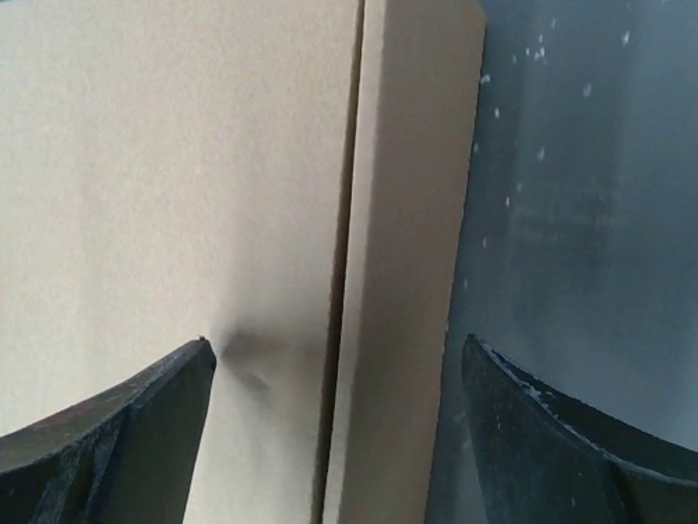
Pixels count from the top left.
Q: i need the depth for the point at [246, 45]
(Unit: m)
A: Roughly 0.140m
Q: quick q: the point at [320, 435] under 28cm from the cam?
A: Yes
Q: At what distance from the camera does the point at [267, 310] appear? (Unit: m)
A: Roughly 0.142m
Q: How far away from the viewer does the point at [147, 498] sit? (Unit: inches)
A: Roughly 3.9in
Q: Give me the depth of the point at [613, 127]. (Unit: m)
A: Roughly 0.151m
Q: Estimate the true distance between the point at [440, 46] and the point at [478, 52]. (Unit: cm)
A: Roughly 2.7cm
